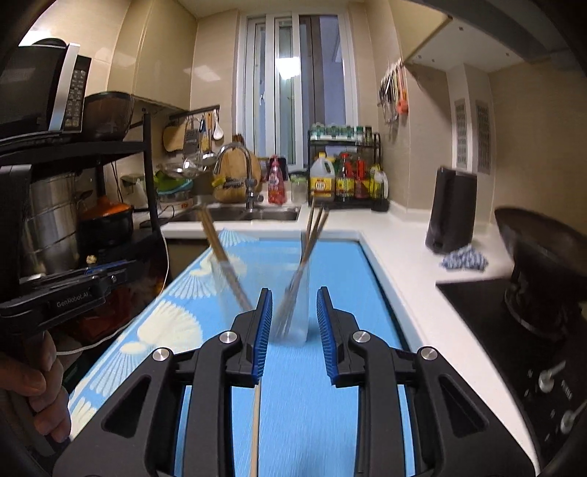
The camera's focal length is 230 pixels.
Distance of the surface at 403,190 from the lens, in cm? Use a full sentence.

Along the camera's viewing axis, the surface at 403,190 is 87 cm out.

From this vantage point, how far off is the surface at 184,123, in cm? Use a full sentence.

The surface at 184,123 lies at roughly 124 cm from the camera.

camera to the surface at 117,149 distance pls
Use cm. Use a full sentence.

In camera coordinates, the surface at 117,149 has a depth of 55 cm.

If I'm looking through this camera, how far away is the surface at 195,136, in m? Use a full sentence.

The camera is separated from the surface at 195,136 by 1.26 m.

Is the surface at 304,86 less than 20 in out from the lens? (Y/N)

N.

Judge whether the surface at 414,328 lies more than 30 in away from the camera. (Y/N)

N.

